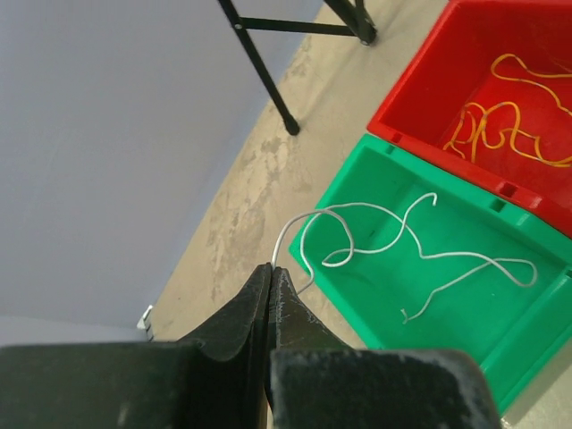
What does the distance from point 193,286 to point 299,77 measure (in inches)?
14.39

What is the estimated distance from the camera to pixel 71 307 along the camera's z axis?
0.619 meters

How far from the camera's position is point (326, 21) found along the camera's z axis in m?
0.509

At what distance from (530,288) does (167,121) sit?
20.30 inches

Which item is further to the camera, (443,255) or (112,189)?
(112,189)

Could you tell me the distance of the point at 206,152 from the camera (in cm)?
59.7

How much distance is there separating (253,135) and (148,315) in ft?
1.287

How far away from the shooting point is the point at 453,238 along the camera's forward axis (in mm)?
279

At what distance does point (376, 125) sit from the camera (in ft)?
0.887

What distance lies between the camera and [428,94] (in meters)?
0.277

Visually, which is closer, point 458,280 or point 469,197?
point 469,197

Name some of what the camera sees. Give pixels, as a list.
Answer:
- whitish cable (357, 206)

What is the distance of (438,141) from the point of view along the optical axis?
305mm

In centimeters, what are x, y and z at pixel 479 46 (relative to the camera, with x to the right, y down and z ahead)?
(15.0, -13.7, 27.5)

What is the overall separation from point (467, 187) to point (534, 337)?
9.1 cm

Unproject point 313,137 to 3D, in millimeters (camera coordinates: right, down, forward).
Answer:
(28, -104, 451)

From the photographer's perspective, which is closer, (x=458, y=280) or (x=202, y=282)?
(x=458, y=280)

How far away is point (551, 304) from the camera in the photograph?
0.188 meters
